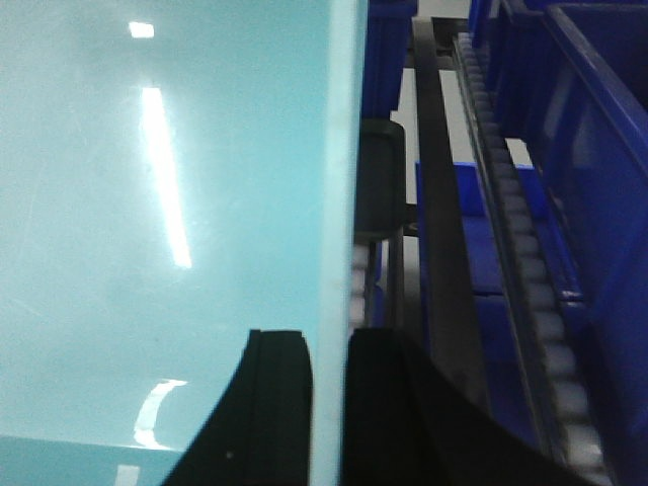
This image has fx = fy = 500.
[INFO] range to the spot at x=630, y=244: 0.370 m
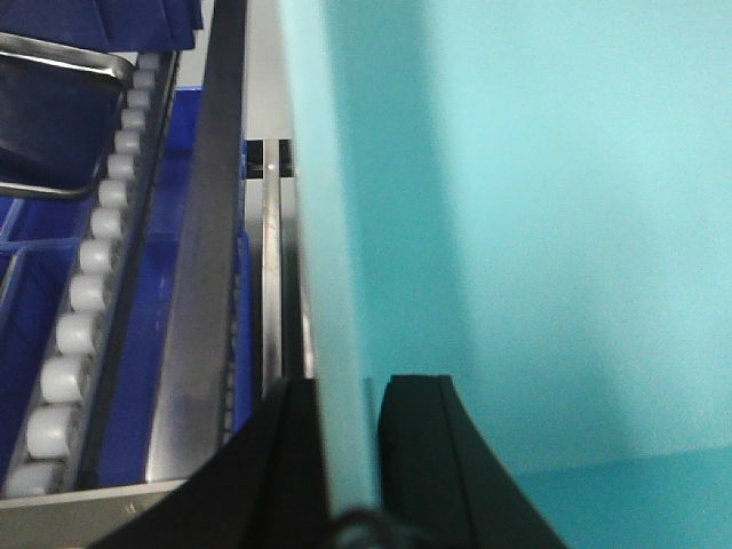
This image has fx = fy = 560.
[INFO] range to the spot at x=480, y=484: 0.078 m
